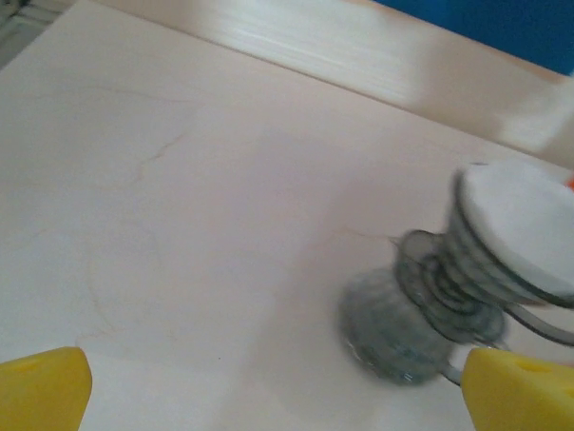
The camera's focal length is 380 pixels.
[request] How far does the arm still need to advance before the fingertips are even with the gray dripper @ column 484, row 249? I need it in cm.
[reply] Approximately 10.3 cm
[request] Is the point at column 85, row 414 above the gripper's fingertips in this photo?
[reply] No
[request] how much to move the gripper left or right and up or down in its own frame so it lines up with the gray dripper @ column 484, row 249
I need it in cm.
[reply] Right 11.0 cm and down 2.3 cm
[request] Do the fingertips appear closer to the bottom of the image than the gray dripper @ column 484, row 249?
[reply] Yes
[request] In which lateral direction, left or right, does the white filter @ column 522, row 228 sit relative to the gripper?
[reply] Right
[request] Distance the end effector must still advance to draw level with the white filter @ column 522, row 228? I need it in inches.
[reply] Approximately 4.3 in
